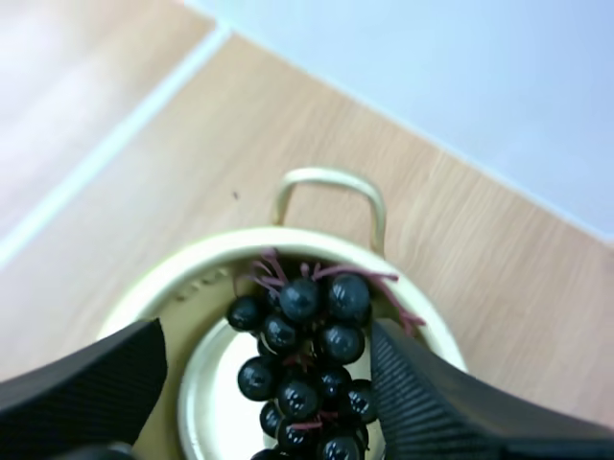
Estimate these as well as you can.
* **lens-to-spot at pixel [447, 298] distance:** 234 mm
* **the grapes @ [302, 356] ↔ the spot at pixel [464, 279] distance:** 122 mm
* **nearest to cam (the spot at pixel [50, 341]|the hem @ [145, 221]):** Not in this picture
